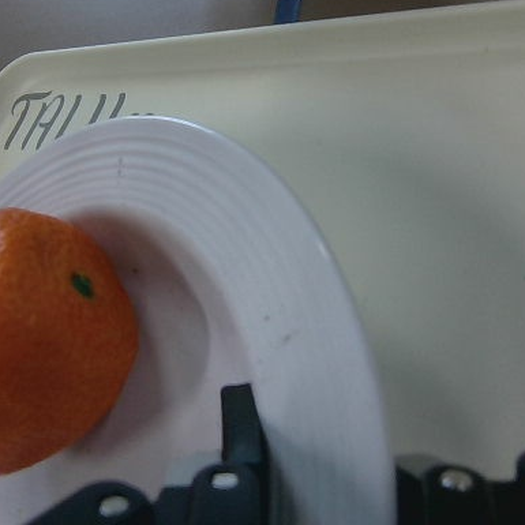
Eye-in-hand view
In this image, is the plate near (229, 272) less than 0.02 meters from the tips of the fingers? No
